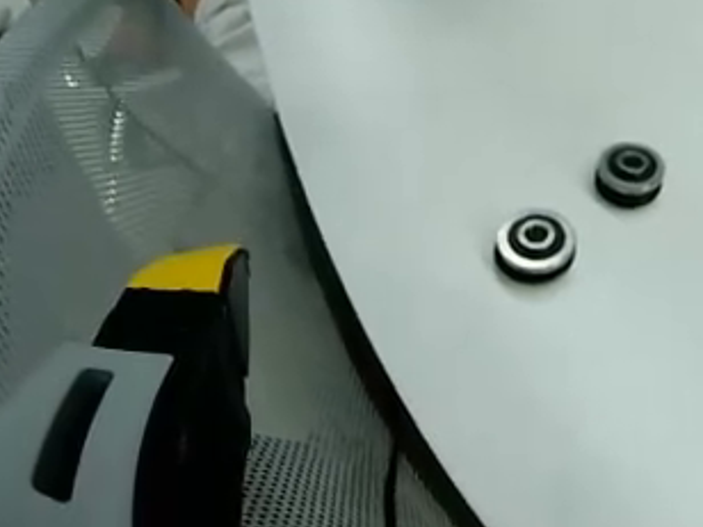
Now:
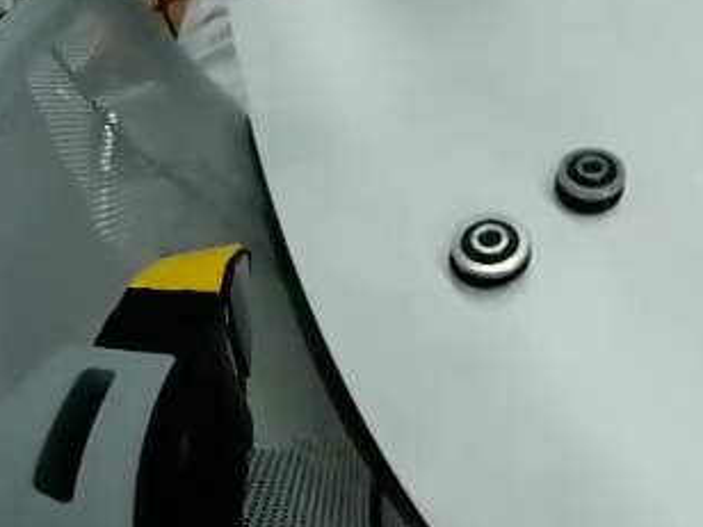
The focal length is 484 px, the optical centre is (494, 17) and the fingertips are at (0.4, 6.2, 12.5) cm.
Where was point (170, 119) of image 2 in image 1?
[188, 109]
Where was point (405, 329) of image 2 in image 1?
[453, 326]
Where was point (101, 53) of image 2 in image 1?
[116, 41]
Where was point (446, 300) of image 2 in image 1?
[493, 296]
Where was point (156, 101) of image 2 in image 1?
[174, 90]
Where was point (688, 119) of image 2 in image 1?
out of view
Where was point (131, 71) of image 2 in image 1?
[148, 60]
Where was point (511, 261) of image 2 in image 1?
[558, 256]
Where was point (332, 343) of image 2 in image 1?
[373, 338]
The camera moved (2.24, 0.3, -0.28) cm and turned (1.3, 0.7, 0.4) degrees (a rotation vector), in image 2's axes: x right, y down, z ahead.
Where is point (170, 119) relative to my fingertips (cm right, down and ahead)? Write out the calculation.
Same point in image 1: (188, 109)
Lens distortion: too large to triangulate
Estimated depth ≈ 26.4 cm
Right of the camera ≈ -21.5 cm
Down from the camera ≈ 6.8 cm
Offset = (right, down, depth) − fingertips = (-21.5, 6.8, 26.4) − (0.4, 6.2, 12.5) = (-21.9, 0.6, 13.9) cm
If I closed now, would that point be between the fingertips? no
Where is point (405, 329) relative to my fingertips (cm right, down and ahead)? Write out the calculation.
Same point in image 1: (453, 326)
Lens distortion: too large to triangulate
Estimated depth ≈ 20.4 cm
Right of the camera ≈ -4.5 cm
Down from the camera ≈ 15.7 cm
Offset = (right, down, depth) − fingertips = (-4.5, 15.7, 20.4) − (0.4, 6.2, 12.5) = (-4.9, 9.5, 7.9) cm
If I closed now, would that point be between the fingertips? no
